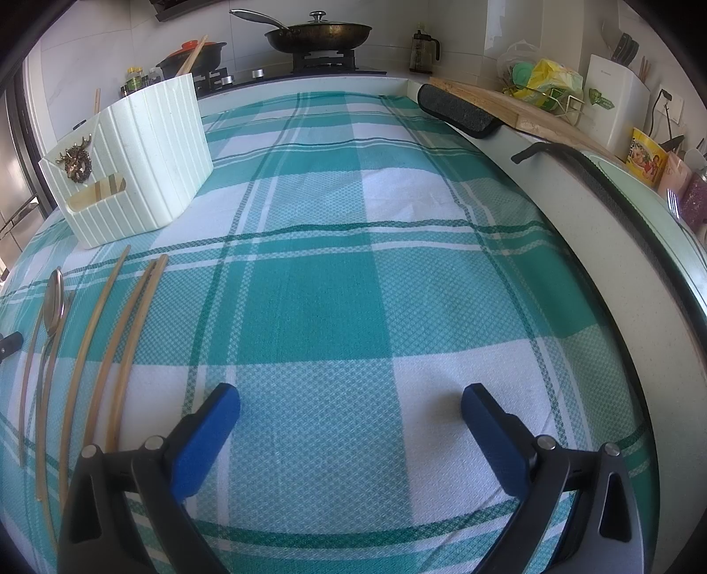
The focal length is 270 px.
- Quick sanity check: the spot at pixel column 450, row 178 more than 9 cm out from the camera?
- Yes
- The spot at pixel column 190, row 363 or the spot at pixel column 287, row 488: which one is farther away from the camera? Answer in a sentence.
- Of the spot at pixel column 190, row 363 and the spot at pixel column 287, row 488, the more distant from the viewpoint is the spot at pixel column 190, row 363.
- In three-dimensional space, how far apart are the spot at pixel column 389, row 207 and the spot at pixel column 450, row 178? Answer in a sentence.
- From the spot at pixel column 389, row 207 to the spot at pixel column 450, row 178 it is 9.0 cm.
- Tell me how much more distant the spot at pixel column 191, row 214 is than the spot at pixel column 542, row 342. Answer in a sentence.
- With the spot at pixel column 542, row 342 set to zero depth, the spot at pixel column 191, row 214 sits at 7.7 cm.
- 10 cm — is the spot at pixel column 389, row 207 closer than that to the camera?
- No
